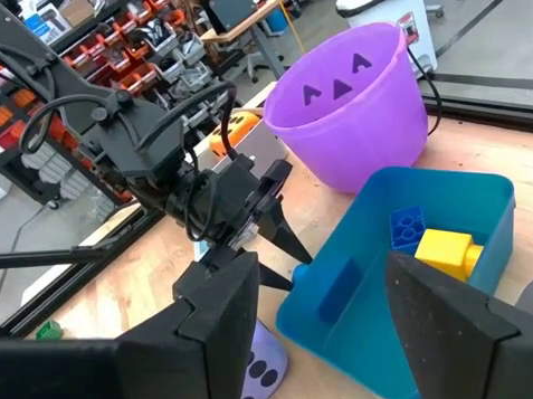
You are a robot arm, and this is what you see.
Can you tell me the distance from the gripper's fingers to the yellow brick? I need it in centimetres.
22 centimeters
